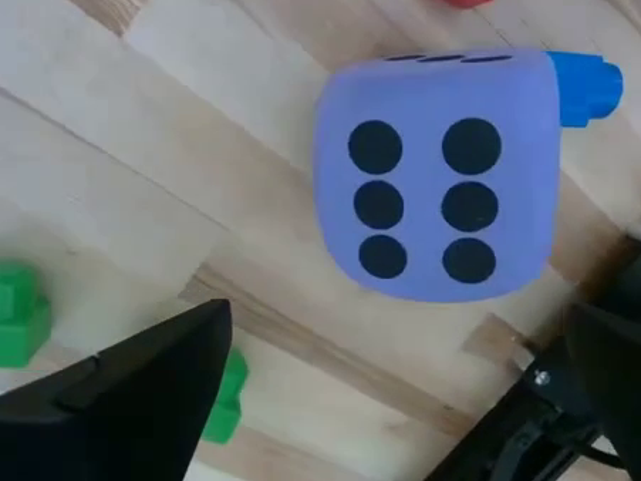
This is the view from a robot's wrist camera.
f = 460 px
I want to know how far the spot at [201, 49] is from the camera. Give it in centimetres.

19.7 cm.

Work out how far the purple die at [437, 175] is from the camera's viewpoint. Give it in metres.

About 0.139 m.

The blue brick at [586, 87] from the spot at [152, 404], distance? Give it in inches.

Estimated: 8.4 in.

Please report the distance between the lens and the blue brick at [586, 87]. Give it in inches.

I'd estimate 7.8 in.

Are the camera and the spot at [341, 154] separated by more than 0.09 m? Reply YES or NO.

YES.

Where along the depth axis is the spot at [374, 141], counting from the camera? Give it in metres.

Depth: 0.142 m.

